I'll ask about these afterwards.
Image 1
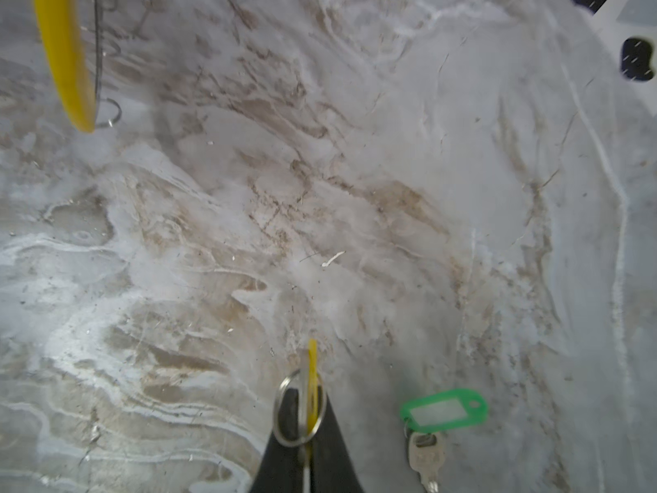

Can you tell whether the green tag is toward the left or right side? right
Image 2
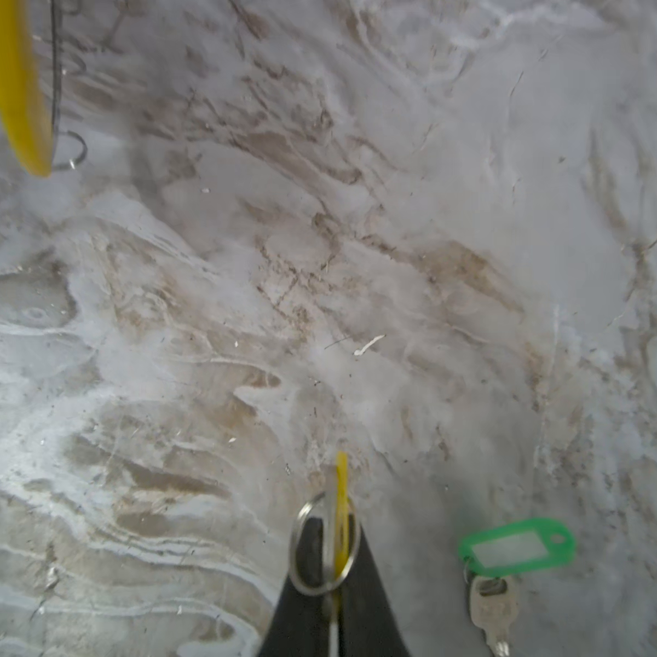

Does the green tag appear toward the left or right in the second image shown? right
